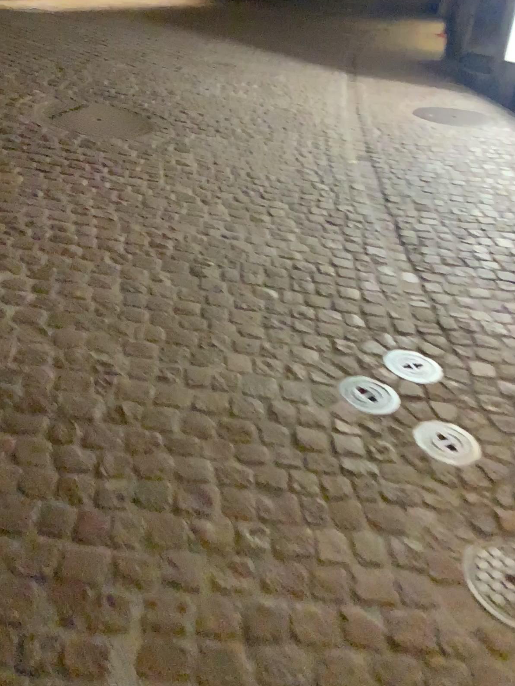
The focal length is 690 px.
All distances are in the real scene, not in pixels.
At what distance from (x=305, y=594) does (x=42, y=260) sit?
164cm

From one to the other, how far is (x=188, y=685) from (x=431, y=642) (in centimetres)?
54

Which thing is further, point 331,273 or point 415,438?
point 331,273

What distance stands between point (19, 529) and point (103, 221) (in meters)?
1.72

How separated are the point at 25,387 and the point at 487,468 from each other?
4.43 feet

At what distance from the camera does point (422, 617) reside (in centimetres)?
155

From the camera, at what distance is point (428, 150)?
4956mm

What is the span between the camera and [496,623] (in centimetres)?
157

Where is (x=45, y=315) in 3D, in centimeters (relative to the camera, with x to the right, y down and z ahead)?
(-70, -9, 228)

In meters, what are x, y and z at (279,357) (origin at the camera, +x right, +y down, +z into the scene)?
(0.07, 0.05, 2.34)

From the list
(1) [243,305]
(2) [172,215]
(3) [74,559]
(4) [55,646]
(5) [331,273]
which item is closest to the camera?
(4) [55,646]

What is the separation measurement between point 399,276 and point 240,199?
0.98 meters

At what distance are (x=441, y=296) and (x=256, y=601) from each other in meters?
1.82

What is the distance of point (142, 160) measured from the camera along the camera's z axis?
376cm

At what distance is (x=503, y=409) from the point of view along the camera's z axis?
2.30 meters

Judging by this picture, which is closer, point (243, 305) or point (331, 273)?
point (243, 305)

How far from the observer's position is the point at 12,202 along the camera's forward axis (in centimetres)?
298

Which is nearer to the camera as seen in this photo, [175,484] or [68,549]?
[68,549]

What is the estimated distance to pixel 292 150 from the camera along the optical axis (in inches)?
175

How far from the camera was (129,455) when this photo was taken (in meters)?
1.81

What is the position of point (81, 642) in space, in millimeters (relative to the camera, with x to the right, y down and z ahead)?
(-342, 583, 1354)

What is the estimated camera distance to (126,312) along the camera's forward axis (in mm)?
2394

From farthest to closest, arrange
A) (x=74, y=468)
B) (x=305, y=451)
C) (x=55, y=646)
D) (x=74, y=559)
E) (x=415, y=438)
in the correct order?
(x=415, y=438)
(x=305, y=451)
(x=74, y=468)
(x=74, y=559)
(x=55, y=646)
